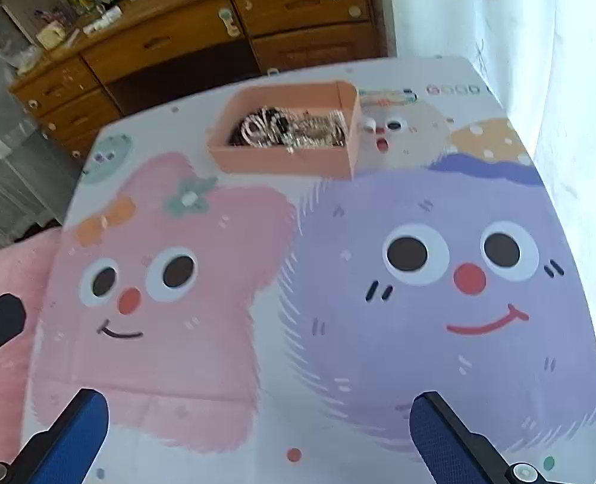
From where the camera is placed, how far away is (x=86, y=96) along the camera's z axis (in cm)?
104.1

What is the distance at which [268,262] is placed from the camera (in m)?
0.383

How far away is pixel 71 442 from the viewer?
7.2 centimetres

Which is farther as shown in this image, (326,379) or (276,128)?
(276,128)

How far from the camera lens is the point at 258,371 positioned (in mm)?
324

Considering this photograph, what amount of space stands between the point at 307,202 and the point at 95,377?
1.042ft

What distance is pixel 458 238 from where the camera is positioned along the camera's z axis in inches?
13.89

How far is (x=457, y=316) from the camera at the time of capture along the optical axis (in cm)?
31.2

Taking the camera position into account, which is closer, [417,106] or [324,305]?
[324,305]

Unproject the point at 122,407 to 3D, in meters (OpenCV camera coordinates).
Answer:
(-0.185, 0.172, 0.329)

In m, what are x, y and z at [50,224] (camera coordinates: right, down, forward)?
(-1.175, -0.124, 1.475)

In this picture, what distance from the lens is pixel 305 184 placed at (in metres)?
0.428

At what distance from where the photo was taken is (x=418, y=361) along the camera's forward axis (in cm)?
29.9

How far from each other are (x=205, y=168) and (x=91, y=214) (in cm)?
19.8

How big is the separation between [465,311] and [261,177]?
28.1cm

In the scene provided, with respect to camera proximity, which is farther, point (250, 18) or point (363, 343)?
point (250, 18)

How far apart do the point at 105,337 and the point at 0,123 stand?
1.244 metres

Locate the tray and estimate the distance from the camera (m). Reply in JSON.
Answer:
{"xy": [279, 161], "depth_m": 0.422}
